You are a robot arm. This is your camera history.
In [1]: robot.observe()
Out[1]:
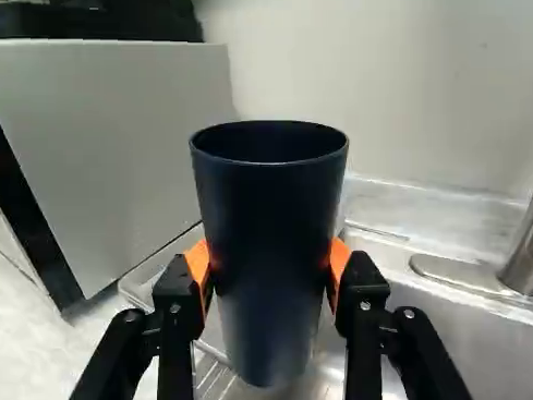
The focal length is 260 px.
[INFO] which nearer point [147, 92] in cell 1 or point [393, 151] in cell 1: point [147, 92] in cell 1
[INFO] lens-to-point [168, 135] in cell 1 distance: 38.4cm
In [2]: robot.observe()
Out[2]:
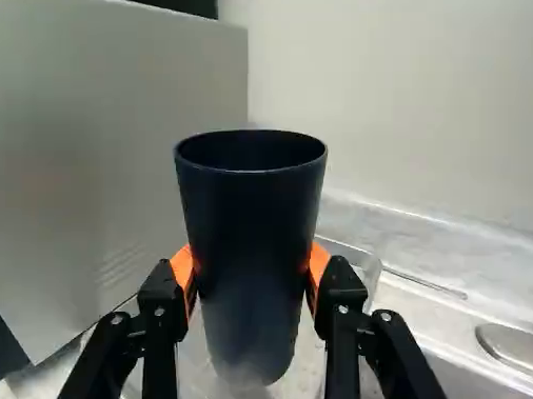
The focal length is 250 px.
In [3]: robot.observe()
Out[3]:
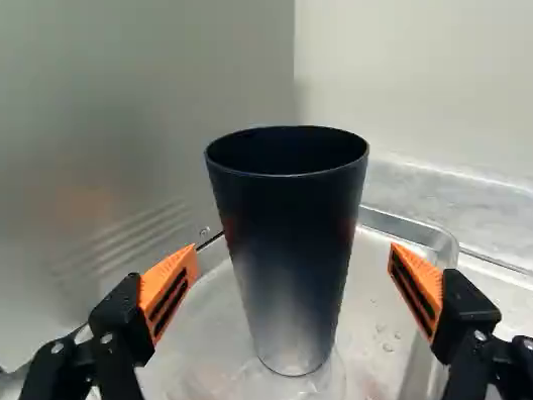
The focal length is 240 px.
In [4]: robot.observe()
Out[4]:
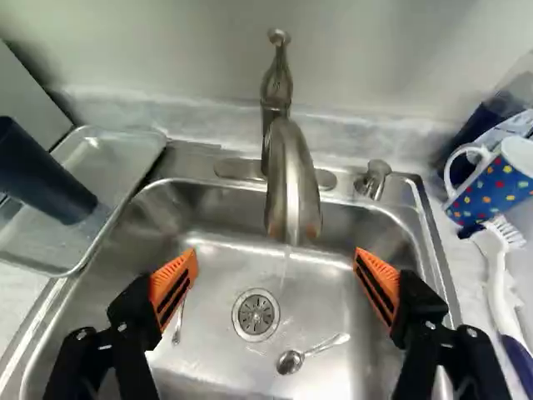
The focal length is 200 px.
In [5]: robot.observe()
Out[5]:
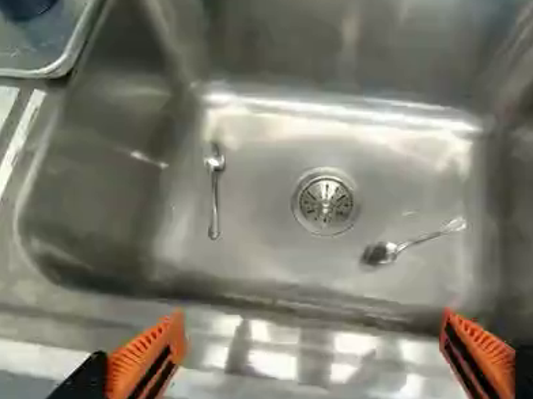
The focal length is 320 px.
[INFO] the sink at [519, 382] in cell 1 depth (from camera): 33.7cm
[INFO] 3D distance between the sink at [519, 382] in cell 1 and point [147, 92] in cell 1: 62.4cm
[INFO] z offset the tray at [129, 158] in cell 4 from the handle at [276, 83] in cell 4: 17.7cm
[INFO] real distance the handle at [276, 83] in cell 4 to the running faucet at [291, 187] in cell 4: 18.4cm
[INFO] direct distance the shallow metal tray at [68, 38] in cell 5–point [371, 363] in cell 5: 43.1cm
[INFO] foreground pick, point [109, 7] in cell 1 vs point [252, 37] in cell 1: point [109, 7] in cell 1
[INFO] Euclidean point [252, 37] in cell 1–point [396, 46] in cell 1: 26.1cm
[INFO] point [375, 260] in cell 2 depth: 37.2cm
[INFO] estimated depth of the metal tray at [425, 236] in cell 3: 28.5cm
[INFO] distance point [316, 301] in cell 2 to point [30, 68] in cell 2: 23.3cm
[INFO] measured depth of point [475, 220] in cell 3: 27.5cm
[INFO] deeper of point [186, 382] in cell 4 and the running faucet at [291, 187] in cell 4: point [186, 382] in cell 4
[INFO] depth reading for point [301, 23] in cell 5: 47.8cm
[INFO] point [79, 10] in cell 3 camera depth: 14.4cm
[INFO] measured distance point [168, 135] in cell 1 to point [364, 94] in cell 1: 32.8cm
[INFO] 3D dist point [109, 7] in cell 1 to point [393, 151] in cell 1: 46.4cm
